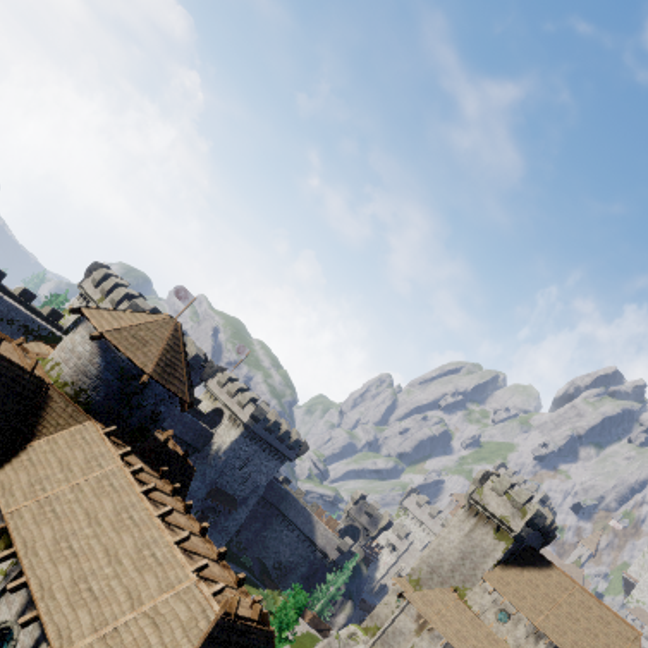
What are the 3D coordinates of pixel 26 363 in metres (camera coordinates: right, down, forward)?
(-11.48, 1.72, 21.70)

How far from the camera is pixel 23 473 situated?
62.7 feet

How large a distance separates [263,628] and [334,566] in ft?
196

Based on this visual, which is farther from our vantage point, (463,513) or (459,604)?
(463,513)

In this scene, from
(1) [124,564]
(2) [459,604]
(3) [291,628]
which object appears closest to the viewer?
(1) [124,564]

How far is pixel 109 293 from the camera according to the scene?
5169 cm

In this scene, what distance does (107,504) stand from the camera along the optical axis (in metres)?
17.8

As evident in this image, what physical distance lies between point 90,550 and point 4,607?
301cm

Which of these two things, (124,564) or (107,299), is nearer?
(124,564)

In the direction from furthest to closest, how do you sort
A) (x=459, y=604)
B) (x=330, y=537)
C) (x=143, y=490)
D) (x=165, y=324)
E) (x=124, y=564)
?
(x=330, y=537)
(x=459, y=604)
(x=165, y=324)
(x=143, y=490)
(x=124, y=564)

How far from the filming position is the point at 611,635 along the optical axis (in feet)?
140

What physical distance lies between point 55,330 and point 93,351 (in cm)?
3002

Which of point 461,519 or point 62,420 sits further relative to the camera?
point 461,519

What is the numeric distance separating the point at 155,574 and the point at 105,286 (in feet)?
134

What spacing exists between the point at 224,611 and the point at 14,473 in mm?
9659

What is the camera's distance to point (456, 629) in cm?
4417

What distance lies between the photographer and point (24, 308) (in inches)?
1971

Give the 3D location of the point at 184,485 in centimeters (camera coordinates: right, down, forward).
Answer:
(-698, 828, 2705)

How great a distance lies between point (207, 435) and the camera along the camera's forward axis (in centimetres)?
6326

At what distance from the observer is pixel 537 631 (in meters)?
43.3

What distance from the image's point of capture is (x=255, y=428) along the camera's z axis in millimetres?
62817

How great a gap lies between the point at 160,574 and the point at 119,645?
2.18 metres

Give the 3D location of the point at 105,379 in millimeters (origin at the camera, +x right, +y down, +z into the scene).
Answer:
(-8690, 2374, 22186)
